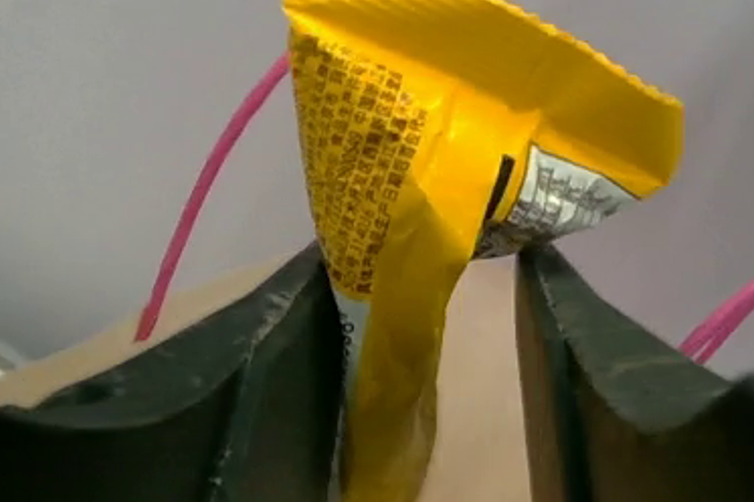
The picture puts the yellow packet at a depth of 11.2 cm.
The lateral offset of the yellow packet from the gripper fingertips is 0.7 cm to the right.
